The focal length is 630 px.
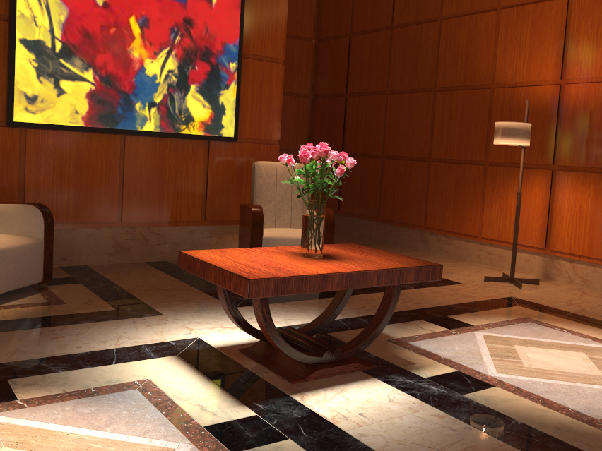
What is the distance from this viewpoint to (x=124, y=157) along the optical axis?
5.35m

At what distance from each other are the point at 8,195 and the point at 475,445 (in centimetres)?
397

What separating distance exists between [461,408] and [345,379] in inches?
21.9

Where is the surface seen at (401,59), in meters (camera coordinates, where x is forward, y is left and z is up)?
(7.51, -1.22, 2.01)

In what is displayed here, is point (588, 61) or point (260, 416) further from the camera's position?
point (588, 61)

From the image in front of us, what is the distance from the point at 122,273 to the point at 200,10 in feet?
7.87

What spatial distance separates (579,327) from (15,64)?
4514 mm

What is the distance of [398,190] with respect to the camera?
7.61m

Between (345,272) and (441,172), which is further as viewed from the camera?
(441,172)

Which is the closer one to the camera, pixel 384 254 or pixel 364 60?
pixel 384 254

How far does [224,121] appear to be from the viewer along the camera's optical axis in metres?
5.77

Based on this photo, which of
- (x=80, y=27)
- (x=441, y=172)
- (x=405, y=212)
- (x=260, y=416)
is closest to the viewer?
(x=260, y=416)

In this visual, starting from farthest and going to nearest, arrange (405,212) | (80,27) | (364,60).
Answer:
(364,60), (405,212), (80,27)

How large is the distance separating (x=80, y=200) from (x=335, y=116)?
4308 millimetres

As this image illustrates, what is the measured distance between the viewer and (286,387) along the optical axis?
2.89 m

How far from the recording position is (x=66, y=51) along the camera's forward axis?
16.1ft

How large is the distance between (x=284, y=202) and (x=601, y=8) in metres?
3.29

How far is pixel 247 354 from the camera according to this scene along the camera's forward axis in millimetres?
3278

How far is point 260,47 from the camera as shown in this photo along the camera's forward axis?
5957mm

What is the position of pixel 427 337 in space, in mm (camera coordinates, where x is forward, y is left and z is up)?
(3823, -763, -678)

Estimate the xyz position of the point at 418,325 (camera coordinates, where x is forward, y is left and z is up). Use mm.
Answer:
(4099, -764, -645)

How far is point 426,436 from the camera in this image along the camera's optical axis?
2.48m

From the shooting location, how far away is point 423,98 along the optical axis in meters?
7.23
